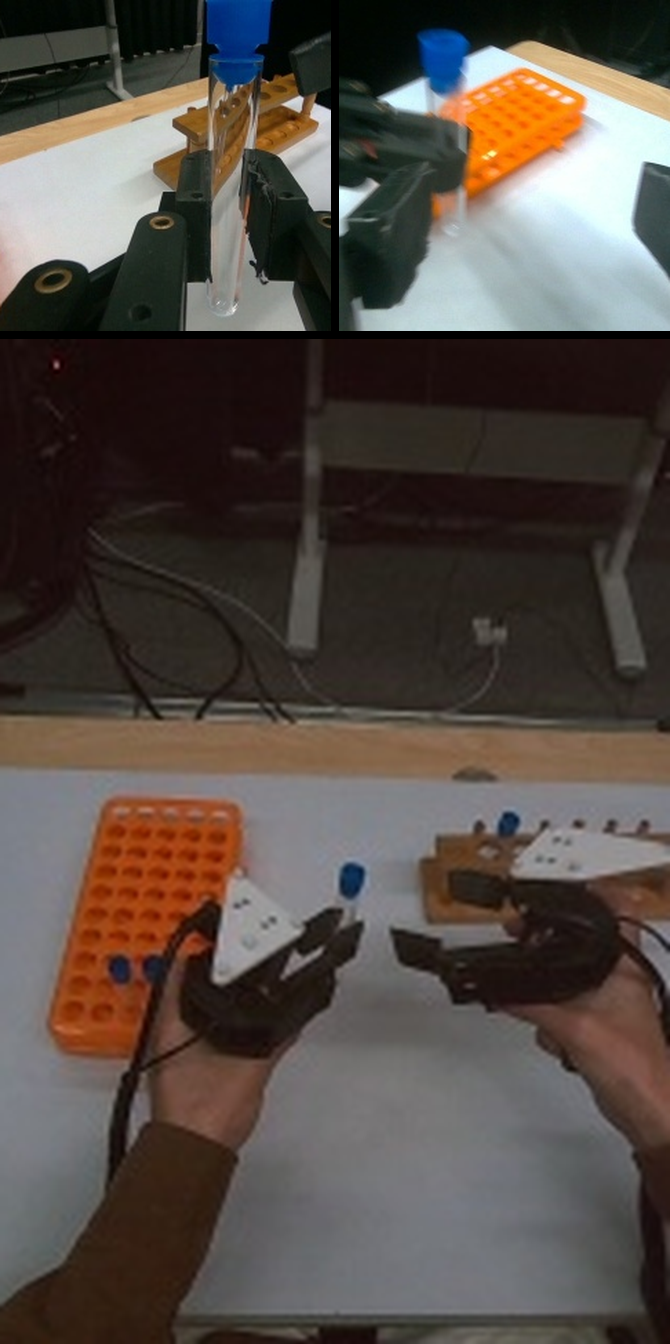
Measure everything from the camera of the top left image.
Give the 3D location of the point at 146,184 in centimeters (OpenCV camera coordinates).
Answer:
(-1.9, 2.0, 33.1)

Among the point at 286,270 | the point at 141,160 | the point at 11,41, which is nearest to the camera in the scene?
the point at 286,270

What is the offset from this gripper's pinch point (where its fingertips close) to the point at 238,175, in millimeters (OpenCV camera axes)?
(-3, -5, -32)

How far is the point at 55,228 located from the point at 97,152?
11.8cm

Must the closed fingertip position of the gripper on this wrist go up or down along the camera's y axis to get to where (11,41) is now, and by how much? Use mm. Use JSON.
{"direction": "up", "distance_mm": 592}

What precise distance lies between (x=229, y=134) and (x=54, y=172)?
307 millimetres

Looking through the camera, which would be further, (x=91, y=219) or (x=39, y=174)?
(x=39, y=174)

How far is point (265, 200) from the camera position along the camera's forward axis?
0.076 metres

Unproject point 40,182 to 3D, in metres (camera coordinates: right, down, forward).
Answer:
(-0.131, 0.018, 0.335)

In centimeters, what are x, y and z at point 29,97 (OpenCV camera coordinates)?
(-79.4, -40.4, 186.7)

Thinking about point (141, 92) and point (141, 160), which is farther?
point (141, 92)

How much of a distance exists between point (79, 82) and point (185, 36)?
1044mm

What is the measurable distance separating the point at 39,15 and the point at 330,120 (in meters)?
1.819

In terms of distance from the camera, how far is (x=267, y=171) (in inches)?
3.28

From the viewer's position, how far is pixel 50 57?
1634mm

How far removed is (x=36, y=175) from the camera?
0.344 m

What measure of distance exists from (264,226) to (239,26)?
5.0 centimetres

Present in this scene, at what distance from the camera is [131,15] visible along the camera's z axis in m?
2.174

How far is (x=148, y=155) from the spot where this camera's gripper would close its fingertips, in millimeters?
265

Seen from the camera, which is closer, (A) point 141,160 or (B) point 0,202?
(B) point 0,202

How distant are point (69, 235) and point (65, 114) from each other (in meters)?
1.552

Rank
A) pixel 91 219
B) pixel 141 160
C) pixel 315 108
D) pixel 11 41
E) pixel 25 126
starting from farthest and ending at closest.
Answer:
pixel 25 126 > pixel 11 41 > pixel 315 108 > pixel 141 160 > pixel 91 219

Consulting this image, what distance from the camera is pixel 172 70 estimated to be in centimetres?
224.8

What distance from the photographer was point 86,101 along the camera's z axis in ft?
6.037

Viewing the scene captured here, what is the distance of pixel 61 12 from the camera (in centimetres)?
184.3

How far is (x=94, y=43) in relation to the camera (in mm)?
1704

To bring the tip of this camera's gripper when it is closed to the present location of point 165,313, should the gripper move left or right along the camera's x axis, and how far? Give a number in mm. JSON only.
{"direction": "left", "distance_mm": 23}
